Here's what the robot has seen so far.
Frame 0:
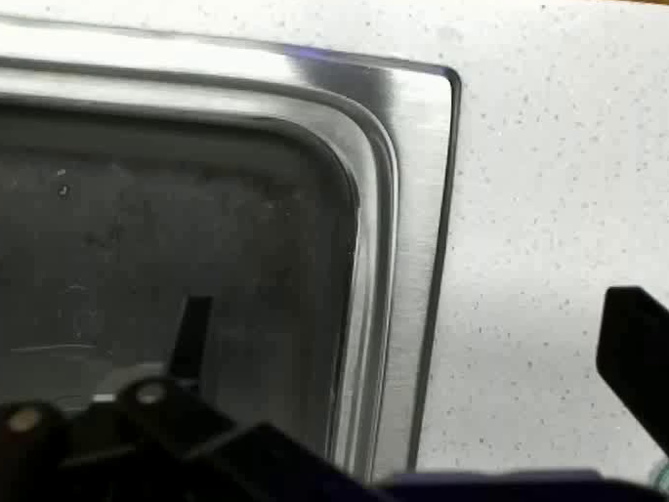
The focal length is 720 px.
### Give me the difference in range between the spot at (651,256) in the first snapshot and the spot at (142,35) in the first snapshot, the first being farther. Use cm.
5.6

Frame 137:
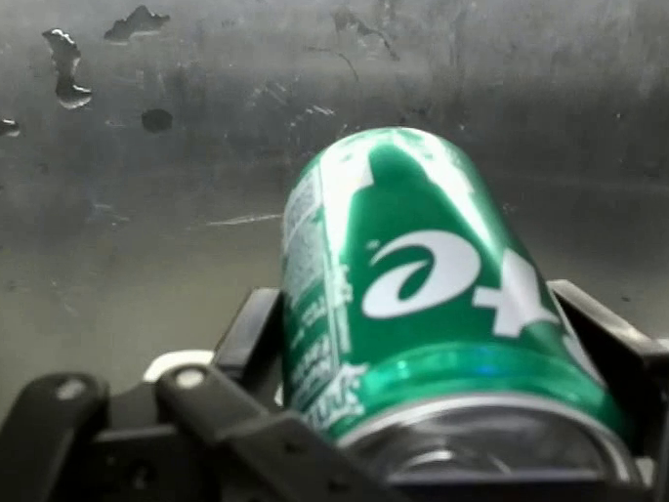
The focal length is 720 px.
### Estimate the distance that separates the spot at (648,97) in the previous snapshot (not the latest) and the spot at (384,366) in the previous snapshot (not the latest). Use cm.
20.8

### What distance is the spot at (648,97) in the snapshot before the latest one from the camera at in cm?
40.7

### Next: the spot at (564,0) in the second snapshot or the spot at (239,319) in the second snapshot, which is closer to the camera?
spot at (239,319) in the second snapshot

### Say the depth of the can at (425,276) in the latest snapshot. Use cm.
12.9

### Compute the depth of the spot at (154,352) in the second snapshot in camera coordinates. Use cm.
35.8

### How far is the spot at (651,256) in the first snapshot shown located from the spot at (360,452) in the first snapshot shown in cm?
20.2

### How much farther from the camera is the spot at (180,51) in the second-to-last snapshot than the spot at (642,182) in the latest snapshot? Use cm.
5.5

